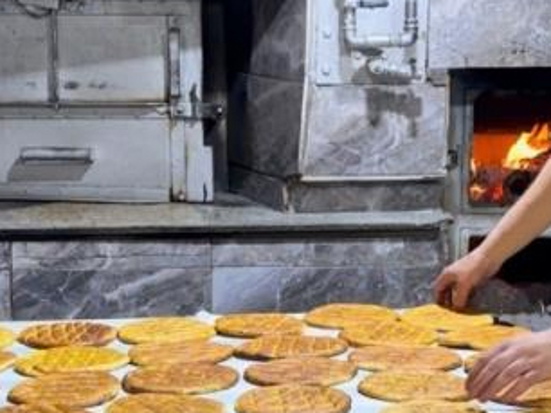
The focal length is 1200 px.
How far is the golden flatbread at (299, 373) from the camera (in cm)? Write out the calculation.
Edge pixels: (243, 372), (356, 370)
True size ~ 22.0 cm
Size in pixels = sqrt((356 - 243)**2 + (372 - 370)**2) = 113 px
Depth = focal length * true size / size in pixels = 1200 * 22.0 / 113 = 233.6 cm
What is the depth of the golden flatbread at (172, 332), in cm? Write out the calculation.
Edge pixels: (116, 333), (214, 328)
True size ~ 21.5 cm
Size in pixels = sqrt((214 - 116)**2 + (333 - 328)**2) = 98 px
Depth = focal length * true size / size in pixels = 1200 * 21.5 / 98 = 263.3 cm
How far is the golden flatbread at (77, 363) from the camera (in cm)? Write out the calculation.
Edge pixels: (14, 363), (127, 355)
True size ~ 22.9 cm
Size in pixels = sqrt((127 - 14)**2 + (363 - 355)**2) = 113 px
Depth = focal length * true size / size in pixels = 1200 * 22.9 / 113 = 243.2 cm
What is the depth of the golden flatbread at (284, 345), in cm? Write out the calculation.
Edge pixels: (236, 348), (346, 343)
True size ~ 23.0 cm
Size in pixels = sqrt((346 - 236)**2 + (348 - 343)**2) = 110 px
Depth = focal length * true size / size in pixels = 1200 * 23.0 / 110 = 250.9 cm
